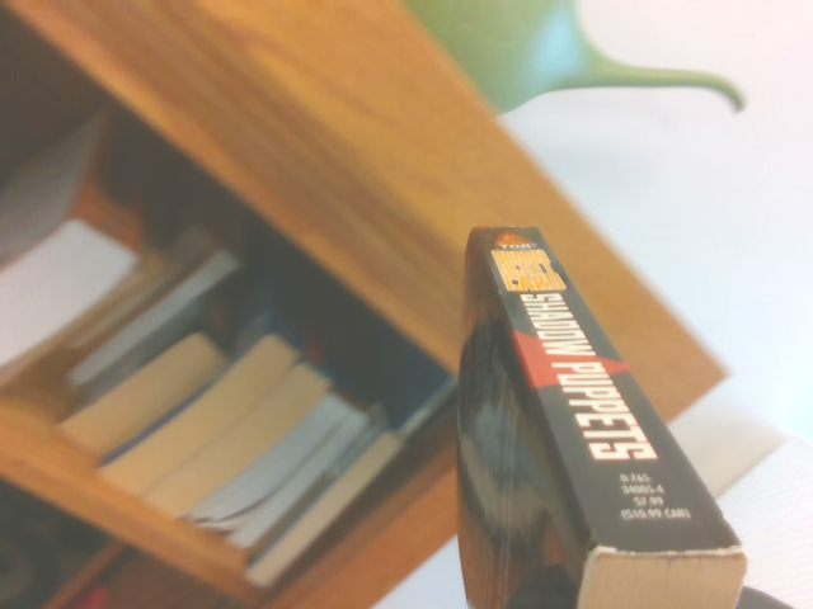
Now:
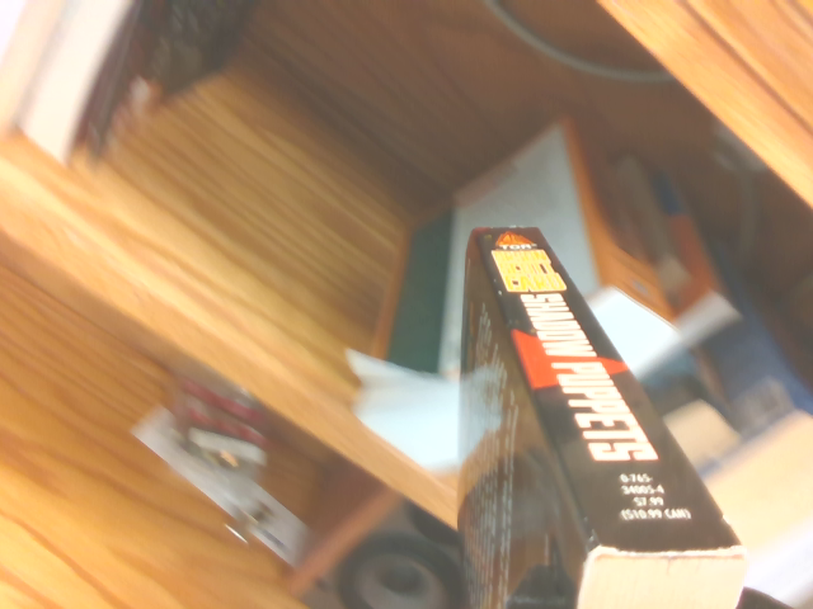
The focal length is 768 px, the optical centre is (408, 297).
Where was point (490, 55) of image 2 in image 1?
hidden
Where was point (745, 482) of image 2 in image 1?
[234, 396]
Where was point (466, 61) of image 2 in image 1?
[38, 35]
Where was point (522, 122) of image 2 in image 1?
[96, 98]
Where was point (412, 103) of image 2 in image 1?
out of view
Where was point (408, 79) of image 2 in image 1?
out of view
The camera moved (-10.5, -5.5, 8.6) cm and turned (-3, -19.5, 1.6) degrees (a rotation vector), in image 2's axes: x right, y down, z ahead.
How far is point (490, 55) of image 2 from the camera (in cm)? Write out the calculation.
Same point in image 1: hidden, so can't triangulate
Estimated depth ≈ 48.6 cm
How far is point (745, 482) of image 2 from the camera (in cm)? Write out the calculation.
Same point in image 1: (234, 396)
Lens distortion: small
Without the rotation = (234, 396) rotated by (3, 19.5, -1.6) degrees = (501, 355)
Parallax in x = 501 - 745 = -244 px
Pixels from centre = 501 - 408 = 93 px
Depth = (focal length × move right - pixels from centre × move ahead) / parallax = (768 × (-10.5) - 93 × 8.6) / (-244) = (-8064 - 799.8) / (-244) = -8863.8 / (-244) = 36.3 cm
